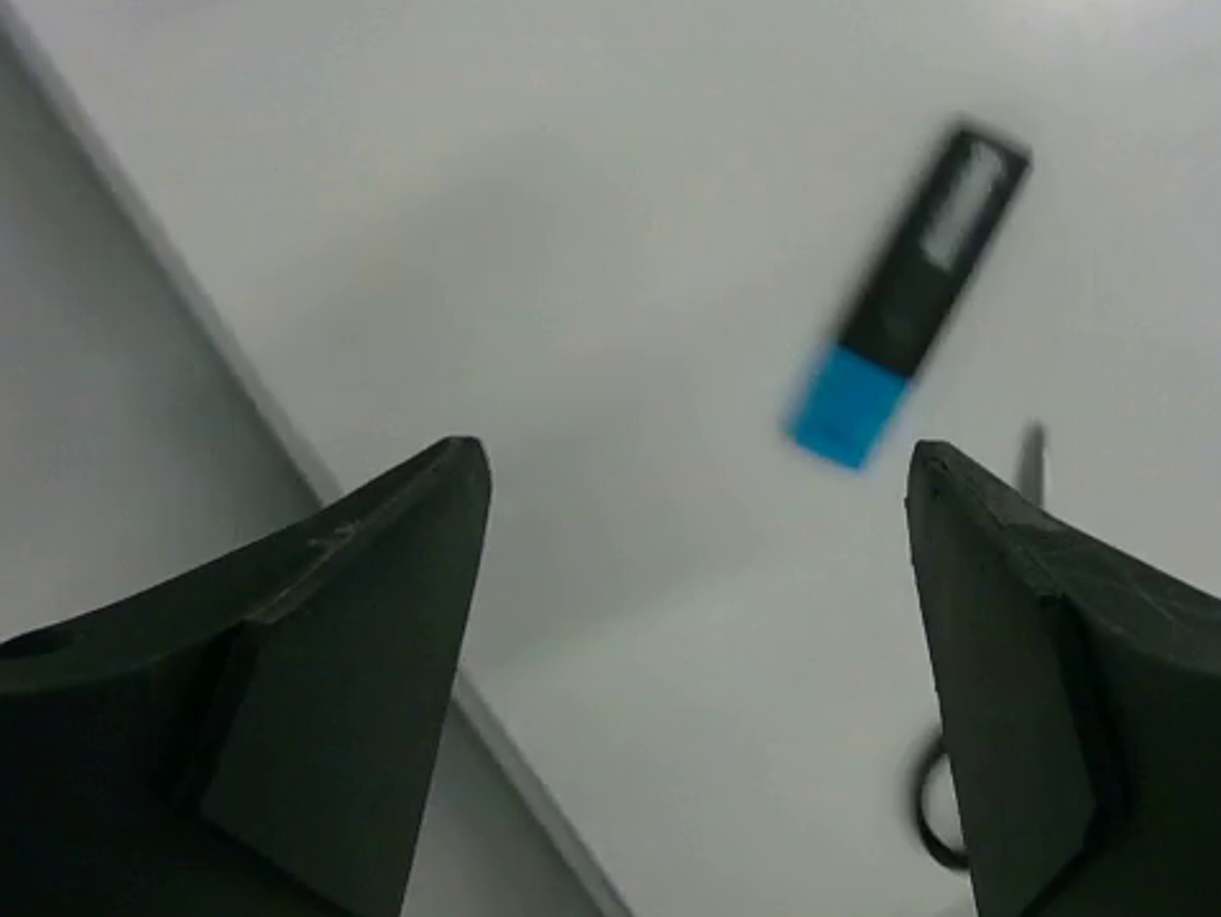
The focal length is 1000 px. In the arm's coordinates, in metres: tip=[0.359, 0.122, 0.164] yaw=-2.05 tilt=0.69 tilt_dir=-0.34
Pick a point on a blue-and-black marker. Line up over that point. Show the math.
Blue-and-black marker: pixel (897, 315)
Where the gripper would land: (775, 299)
Offset right in the picture ~ 0.035 m
Offset up in the picture ~ -0.003 m
Picture right, in the arm's axes = (cos(yaw), sin(yaw)) = (cos(-2.05), sin(-2.05)) = (-0.461, -0.887)
Picture up, in the arm's axes = (-sin(yaw), cos(yaw)) = (0.887, -0.461)
Move = offset right * picture right + offset up * picture up = 0.035 * (-0.461, -0.887) + (-0.003) * (0.887, -0.461) = (-0.019, -0.030) m
New position = tip + move = (0.359, 0.122) + (-0.019, -0.030) = (0.340, 0.092) m
Distance to move = sqrt((-0.019)**2 + (-0.030)**2) = 0.036 m
Lined up before the move (within 0.02 m)? 0.036 >= 0.02, so no
